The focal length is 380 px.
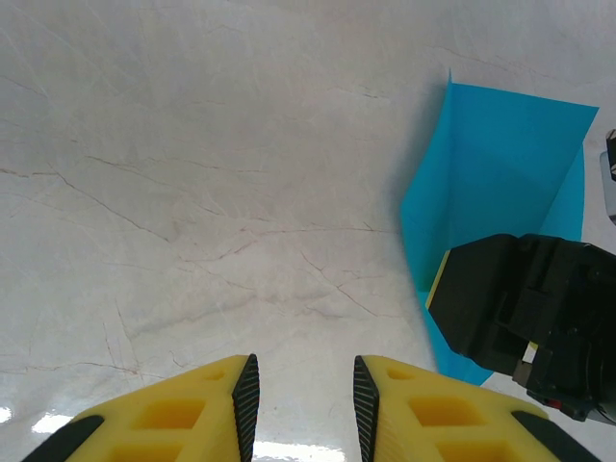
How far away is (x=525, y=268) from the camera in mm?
171

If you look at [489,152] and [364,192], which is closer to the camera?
[364,192]

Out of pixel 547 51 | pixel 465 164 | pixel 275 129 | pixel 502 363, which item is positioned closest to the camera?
pixel 502 363

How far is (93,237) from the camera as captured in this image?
18.3 cm

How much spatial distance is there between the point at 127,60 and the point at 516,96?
245mm

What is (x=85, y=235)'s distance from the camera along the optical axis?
0.597ft

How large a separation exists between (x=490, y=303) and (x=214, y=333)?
13.6cm

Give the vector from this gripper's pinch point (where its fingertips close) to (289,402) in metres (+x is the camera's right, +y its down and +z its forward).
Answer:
(-0.008, 0.060, 0.118)

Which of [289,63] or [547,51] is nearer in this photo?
[289,63]

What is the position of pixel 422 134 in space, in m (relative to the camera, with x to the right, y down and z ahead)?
(0.075, -0.062, 0.237)

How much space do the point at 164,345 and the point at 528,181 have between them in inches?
10.09

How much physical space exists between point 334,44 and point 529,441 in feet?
0.71

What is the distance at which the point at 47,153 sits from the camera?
0.582ft

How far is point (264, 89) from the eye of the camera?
20.8cm

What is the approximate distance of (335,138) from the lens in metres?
0.22

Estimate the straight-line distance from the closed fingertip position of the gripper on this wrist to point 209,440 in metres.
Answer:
0.04

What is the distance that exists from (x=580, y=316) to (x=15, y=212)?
0.808ft

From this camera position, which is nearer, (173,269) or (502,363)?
(502,363)

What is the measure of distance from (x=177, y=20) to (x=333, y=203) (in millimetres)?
127

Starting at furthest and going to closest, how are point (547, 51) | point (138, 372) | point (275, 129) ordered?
point (547, 51), point (275, 129), point (138, 372)

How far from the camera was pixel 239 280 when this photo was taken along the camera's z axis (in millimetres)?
203

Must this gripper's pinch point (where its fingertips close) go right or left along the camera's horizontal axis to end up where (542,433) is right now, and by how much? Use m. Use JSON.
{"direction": "right", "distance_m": 0.035}

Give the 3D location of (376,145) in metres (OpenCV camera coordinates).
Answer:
(0.045, -0.052, 0.227)

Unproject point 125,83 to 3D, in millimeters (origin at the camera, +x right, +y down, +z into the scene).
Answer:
(-89, -75, 188)

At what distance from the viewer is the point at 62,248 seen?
0.587 feet

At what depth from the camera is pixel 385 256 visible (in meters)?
0.23

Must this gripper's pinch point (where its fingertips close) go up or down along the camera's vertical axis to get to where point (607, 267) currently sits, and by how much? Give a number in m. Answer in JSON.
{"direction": "up", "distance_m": 0.022}
